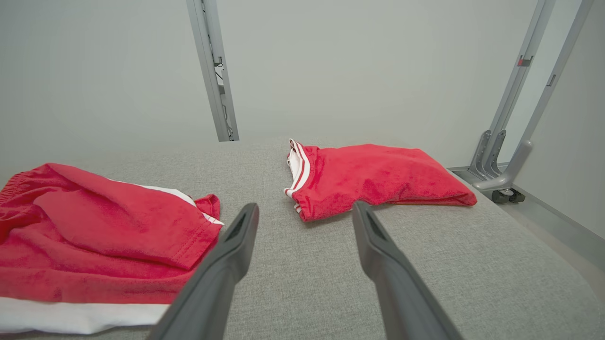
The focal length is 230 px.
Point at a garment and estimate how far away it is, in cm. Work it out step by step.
Pixel: (375, 174)
Edge pixels: (293, 179), (470, 190)
Size in the image = √((470 − 293)² + (190 − 179)²) = 177 px
Physical size ≈ 22.2 cm
Distance = focal length × physical size ÷ size in the image = 230 × 22.2 ÷ 177 = 28.8 cm
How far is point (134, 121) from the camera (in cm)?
70.7
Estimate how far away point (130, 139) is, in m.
0.730
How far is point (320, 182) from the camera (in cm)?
29.7
